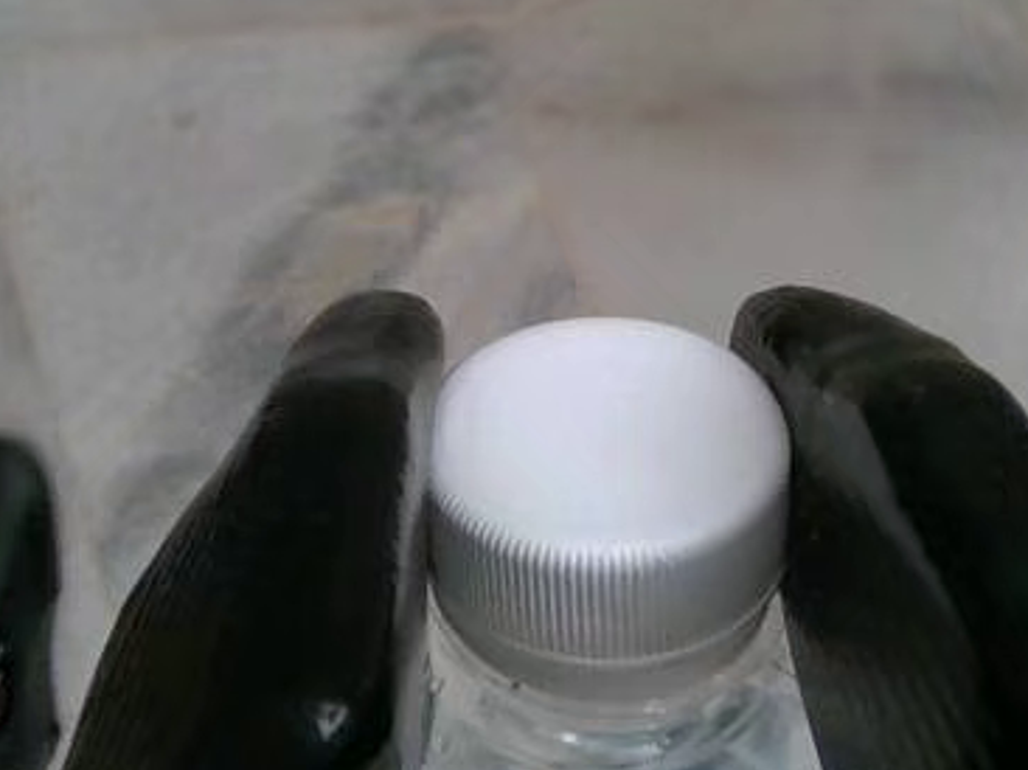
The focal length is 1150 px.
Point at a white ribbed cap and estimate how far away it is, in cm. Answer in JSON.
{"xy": [613, 490], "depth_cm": 7.8}
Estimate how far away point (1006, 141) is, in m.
0.675
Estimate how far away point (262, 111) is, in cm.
71.8
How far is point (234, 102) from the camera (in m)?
0.721
